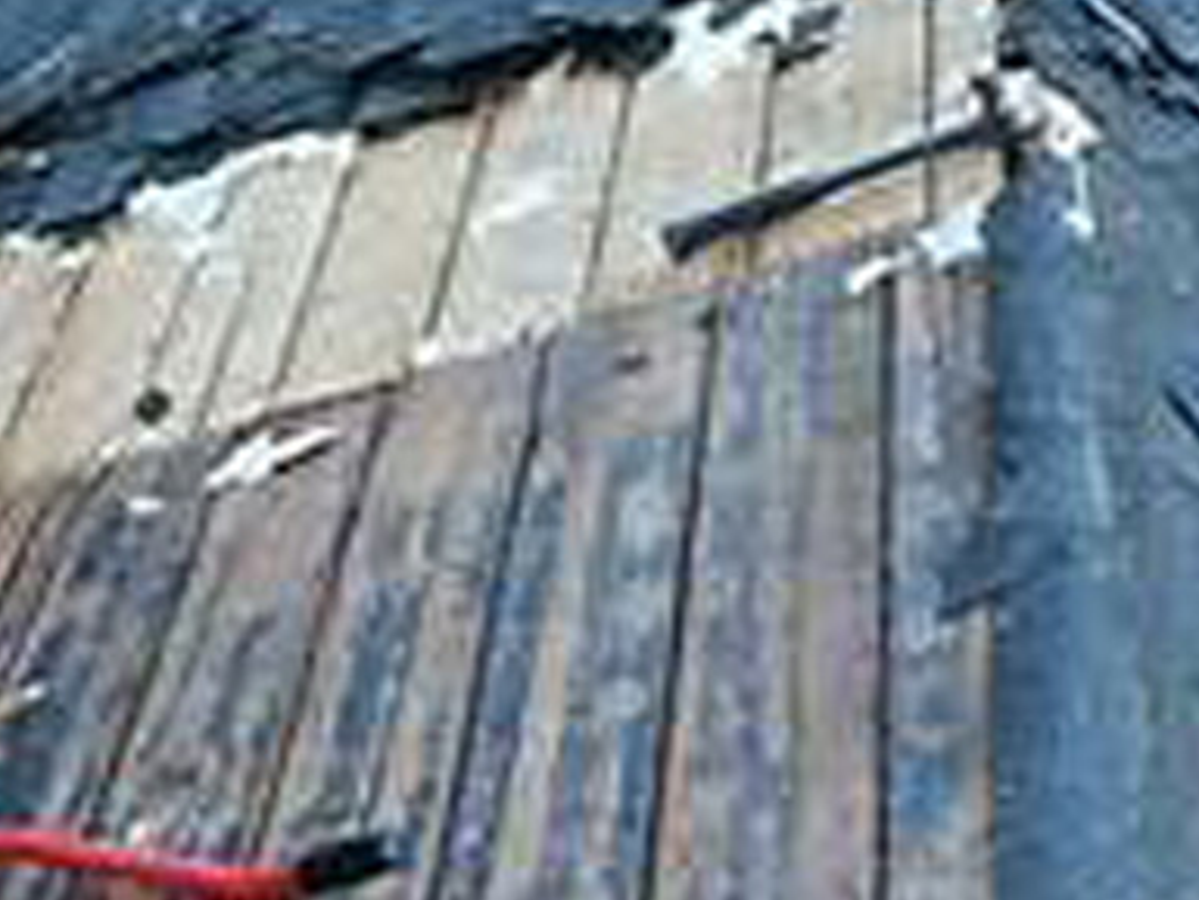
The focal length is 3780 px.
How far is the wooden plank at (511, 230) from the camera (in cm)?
414.1
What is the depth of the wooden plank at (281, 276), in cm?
444.1
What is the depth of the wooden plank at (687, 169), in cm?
409.0
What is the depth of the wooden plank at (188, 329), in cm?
423.4
